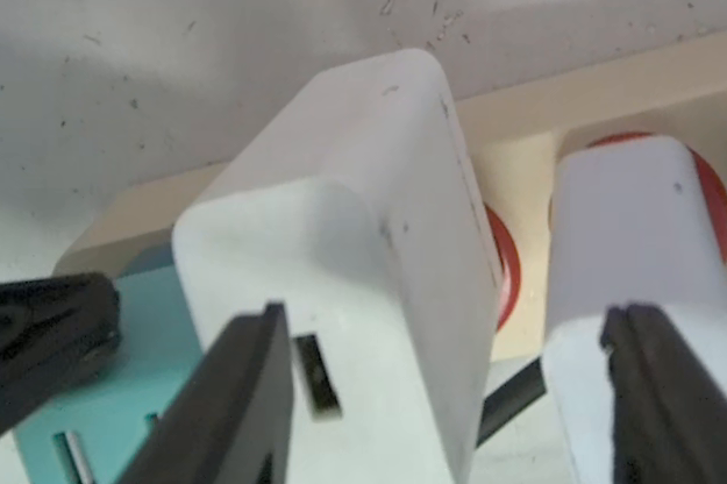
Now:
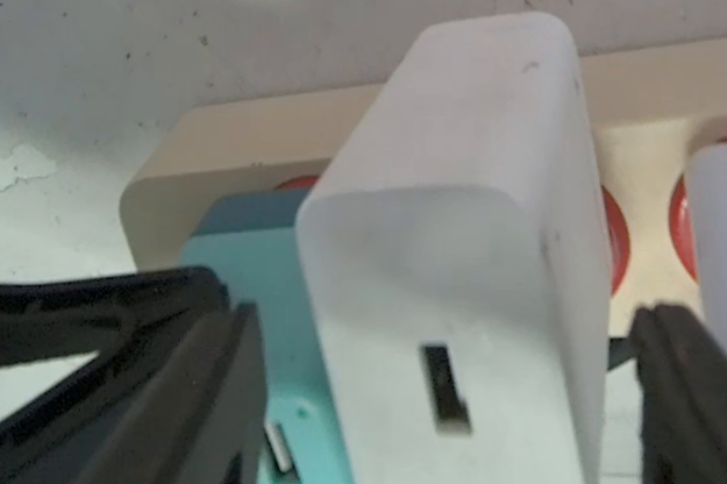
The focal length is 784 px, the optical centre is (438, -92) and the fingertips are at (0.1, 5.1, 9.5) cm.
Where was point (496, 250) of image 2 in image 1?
[343, 237]
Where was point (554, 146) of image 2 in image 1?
[407, 152]
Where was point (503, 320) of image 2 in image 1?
[356, 302]
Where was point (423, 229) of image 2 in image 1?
[281, 226]
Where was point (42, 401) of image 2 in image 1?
out of view
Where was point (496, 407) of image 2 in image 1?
[360, 387]
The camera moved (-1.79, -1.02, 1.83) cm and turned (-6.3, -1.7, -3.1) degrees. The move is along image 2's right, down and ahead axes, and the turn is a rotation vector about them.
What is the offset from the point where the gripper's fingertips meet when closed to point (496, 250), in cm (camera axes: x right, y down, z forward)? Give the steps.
Same point in image 1: (343, 237)
Lens distortion: small
Corrected for the turn = (343, 237) rotated by (6.3, 1.7, 3.1) degrees = (355, 134)
Disparity in x = 355 - 496 = -141 px
Pixels from centre = 355 - 438 = -83 px
Depth = (focal length * move right - pixels from centre * move ahead) / disparity = (784 * (-1.79) - (-83) * 1.83) / (-141) = (-1403.36 - (-151.89)) / (-141) = -1251.47 / (-141) = 8.9 cm
Right of the camera: about 0.7 cm
Down from the camera: about 3.6 cm
Offset = (right, down, depth) - fingertips = (0.7, 3.6, 8.9) - (0.1, 5.1, 9.5) = (0.6, -1.5, -0.6) cm
Would the fingertips close on that exact spot? maybe
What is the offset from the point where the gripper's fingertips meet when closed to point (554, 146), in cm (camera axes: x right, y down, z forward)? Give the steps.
Same point in image 1: (407, 152)
Lens distortion: small
Corrected for the turn = (407, 152) rotated by (6.3, 1.7, 3.1) degrees = (420, 59)
Disparity in x = 420 - 554 = -134 px
Pixels from centre = 420 - 438 = -18 px
Depth = (focal length * move right - pixels from centre * move ahead) / disparity = (784 * (-1.79) - (-18) * 1.83) / (-134) = (-1403.36 - (-32.94)) / (-134) = -1370.42 / (-134) = 10.2 cm
Right of the camera: about 1.5 cm
Down from the camera: about 2.9 cm
Offset = (right, down, depth) - fingertips = (1.5, 2.9, 10.2) - (0.1, 5.1, 9.5) = (1.4, -2.2, 0.7) cm
Would the fingertips close on that exact spot? no
